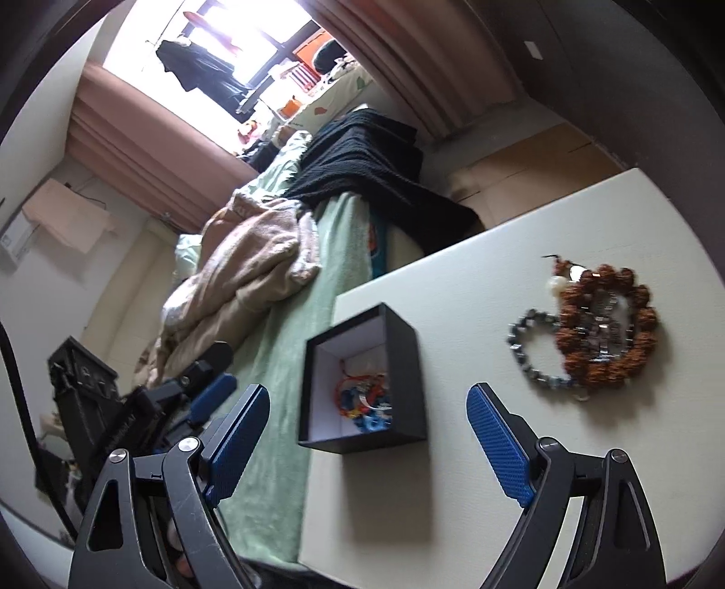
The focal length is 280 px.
**Question:** What's the distance to the spot at pixel (217, 174) from the camera position, in millimetres? Just the number.
**Answer:** 1546

**Question:** Say the depth of the spot at pixel (561, 159). I need it in millimetres. Just the number.
**Answer:** 738

**Question:** What's the depth of the spot at pixel (393, 396) in this frame, in millimetres? Just the number.
**Answer:** 196

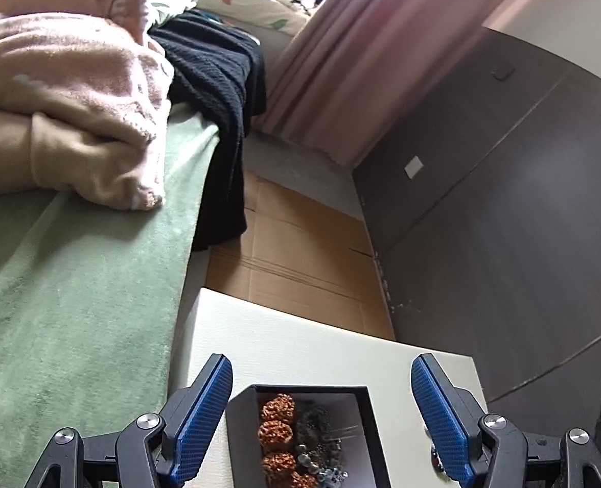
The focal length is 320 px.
**Question:** What's the distance to the spot at pixel (499, 41) from the camera position, in millimetres? Just the number.
**Answer:** 1006

**Question:** Say the depth of the spot at pixel (454, 253). I need it in millimetres. Just the number.
**Answer:** 966

**Question:** What's the depth of the spot at pixel (281, 298) in this frame, in millimetres? Just the number.
**Answer:** 934

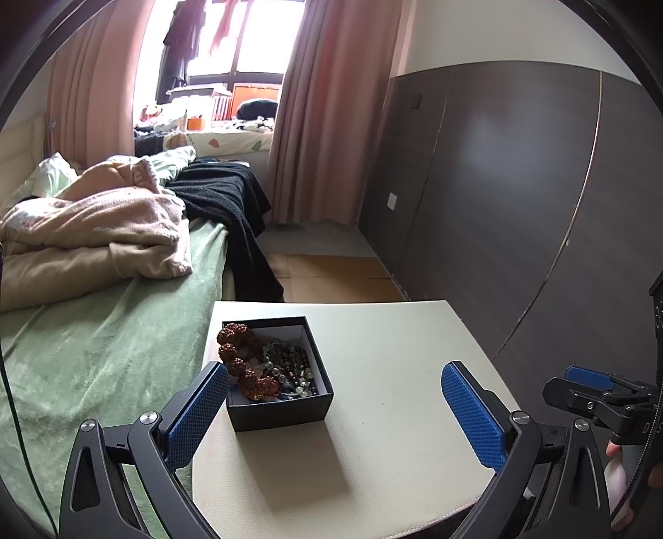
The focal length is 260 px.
**Question:** What's the distance to the spot at pixel (321, 83) from the camera position, in millimetres? Just the number.
**Answer:** 1161

**Question:** Say the depth of the spot at pixel (146, 223). I need it in millimetres. Just the number.
**Answer:** 403

**Question:** What's the depth of the spot at pixel (186, 109) in this frame, in millimetres? Just the number.
**Answer:** 1203

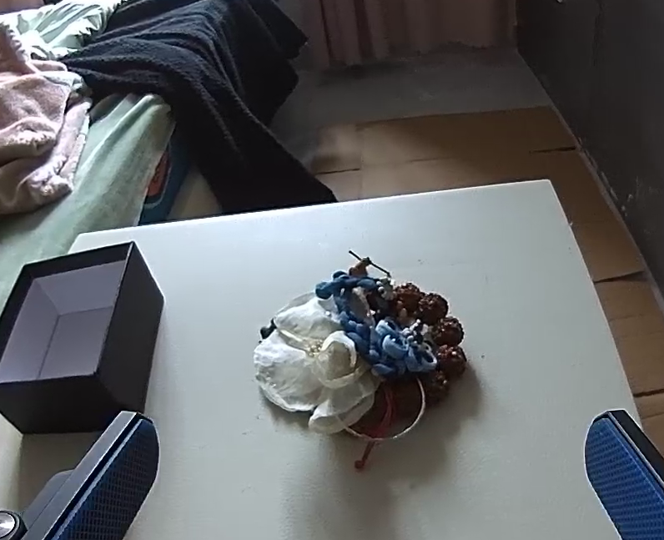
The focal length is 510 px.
**Question:** What's the distance to the spot at pixel (141, 62) from the camera position, in millimetres? Just the number.
**Answer:** 736

**Question:** Say the depth of the spot at pixel (486, 262). I need it in millimetres. Just the number.
**Answer:** 342

**Question:** What's the depth of the spot at pixel (49, 208) in this frame, in millimetres? Just the number.
**Answer:** 529

